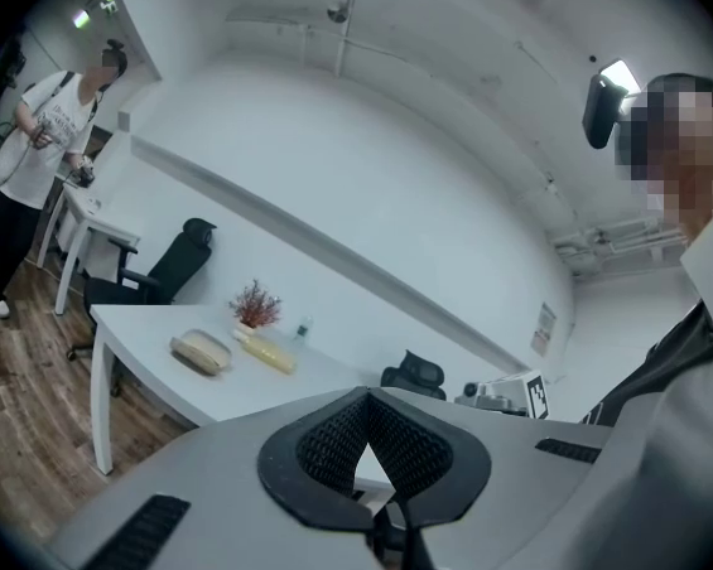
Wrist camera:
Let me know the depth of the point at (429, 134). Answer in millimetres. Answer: 1469 millimetres
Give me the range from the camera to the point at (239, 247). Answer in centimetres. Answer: 125.7 centimetres
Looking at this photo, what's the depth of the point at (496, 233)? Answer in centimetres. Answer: 151.3 centimetres
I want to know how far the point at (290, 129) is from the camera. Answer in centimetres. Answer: 125.0 centimetres
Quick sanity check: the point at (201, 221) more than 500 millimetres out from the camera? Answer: yes
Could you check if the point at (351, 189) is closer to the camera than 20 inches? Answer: no
